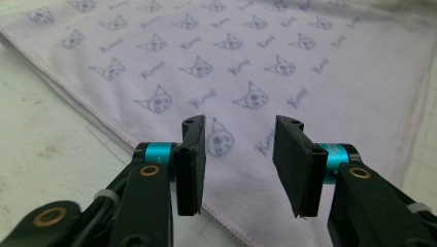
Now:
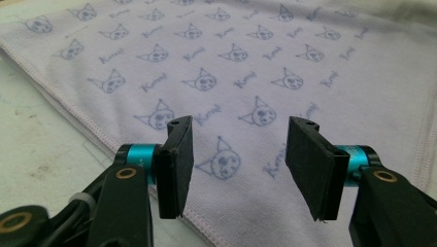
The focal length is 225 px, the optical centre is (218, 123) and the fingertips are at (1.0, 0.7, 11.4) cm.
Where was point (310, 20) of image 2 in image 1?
[303, 10]
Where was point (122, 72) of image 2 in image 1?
[121, 60]
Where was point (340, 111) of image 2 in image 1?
[329, 95]
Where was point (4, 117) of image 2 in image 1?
[11, 104]
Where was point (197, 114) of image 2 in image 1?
[193, 98]
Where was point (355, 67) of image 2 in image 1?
[345, 54]
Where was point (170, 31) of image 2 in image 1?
[167, 21]
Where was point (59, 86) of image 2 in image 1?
[62, 73]
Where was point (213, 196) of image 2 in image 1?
[208, 171]
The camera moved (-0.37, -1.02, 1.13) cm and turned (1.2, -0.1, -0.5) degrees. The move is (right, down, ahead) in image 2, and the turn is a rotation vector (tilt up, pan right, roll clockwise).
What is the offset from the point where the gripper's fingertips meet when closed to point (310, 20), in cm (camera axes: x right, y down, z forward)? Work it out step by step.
In image 1: (303, 10)
Lens distortion: small
With the camera's turn undone = (303, 10) rotated by (-1.2, 0.1, 0.5) degrees = (304, 17)
Disparity in x = 304 - 310 = -6 px, too small to triangulate
Depth by eye: about 27.9 cm
Right of the camera: about 11.5 cm
Down from the camera: about -13.0 cm
From the fingertips = (right, down, depth) - fingertips = (11.5, -13.0, 27.9) - (1.0, 0.7, 11.4) = (10.5, -13.7, 16.5) cm
Between the fingers? no
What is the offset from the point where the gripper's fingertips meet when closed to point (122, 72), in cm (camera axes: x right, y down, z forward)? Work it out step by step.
In image 1: (121, 60)
Lens distortion: small
With the camera's turn undone = (121, 60) rotated by (-1.2, 0.1, 0.5) degrees = (123, 64)
Disparity in y = 64 - 72 = -8 px, too small to triangulate
Depth by eye: about 21.3 cm
Right of the camera = (x - centre x) * depth / focal length = (122 - 218) * 21.3 / 225 = -9.1 cm
Down from the camera = (y - centre y) * depth / focal length = (72 - 123) * 21.3 / 225 = -4.8 cm
From the fingertips = (right, down, depth) - fingertips = (-9.1, -4.8, 21.3) - (1.0, 0.7, 11.4) = (-10.1, -5.5, 9.9) cm
Between the fingers? no
